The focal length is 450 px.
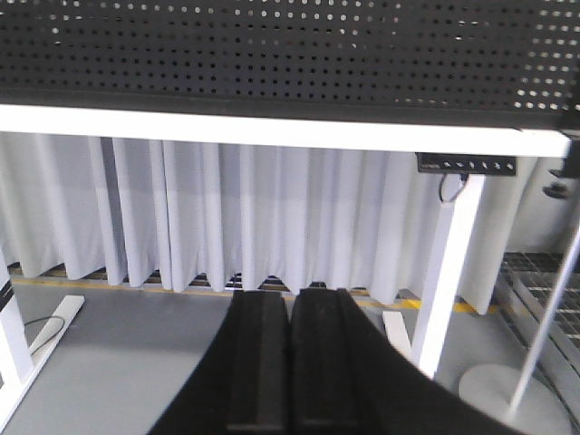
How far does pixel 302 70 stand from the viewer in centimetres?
57.5

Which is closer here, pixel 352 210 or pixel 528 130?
pixel 528 130

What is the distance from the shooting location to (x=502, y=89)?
1.935 feet

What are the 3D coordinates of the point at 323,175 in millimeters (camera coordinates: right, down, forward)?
(106, -89, 1436)

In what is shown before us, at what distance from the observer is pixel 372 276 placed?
1581mm

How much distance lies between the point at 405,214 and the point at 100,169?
963 millimetres

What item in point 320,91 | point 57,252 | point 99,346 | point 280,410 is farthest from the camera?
point 57,252

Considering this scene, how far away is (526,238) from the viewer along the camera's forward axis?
5.566ft

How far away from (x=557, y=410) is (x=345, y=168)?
0.868 m

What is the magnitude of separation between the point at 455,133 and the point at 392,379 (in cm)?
57.4

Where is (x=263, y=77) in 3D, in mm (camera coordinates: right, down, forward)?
(-34, -162, 579)

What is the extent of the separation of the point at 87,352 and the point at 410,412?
1.487m

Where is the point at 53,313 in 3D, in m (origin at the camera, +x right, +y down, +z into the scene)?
(-0.778, 0.362, 1.486)

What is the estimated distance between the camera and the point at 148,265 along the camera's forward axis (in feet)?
5.186

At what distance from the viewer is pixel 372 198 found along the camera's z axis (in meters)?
1.447

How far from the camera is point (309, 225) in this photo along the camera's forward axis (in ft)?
4.864

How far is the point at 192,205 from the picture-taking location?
1.477 meters

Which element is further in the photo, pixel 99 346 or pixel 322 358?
pixel 99 346

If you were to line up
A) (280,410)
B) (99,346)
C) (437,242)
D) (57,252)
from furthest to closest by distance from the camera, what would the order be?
(57,252), (99,346), (437,242), (280,410)

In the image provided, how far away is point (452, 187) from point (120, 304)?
1.196m

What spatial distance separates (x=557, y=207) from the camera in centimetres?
161.6

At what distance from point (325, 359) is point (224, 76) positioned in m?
0.539

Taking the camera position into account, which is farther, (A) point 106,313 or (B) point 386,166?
(A) point 106,313
